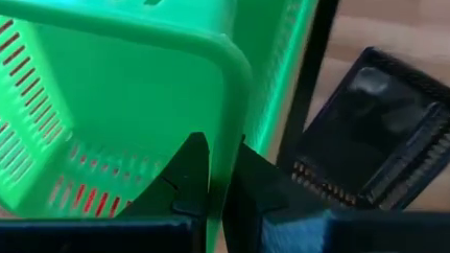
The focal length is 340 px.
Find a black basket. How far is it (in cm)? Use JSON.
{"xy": [381, 135], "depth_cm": 35.1}
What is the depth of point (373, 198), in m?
0.352
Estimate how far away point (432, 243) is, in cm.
3.6
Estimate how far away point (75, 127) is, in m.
0.218
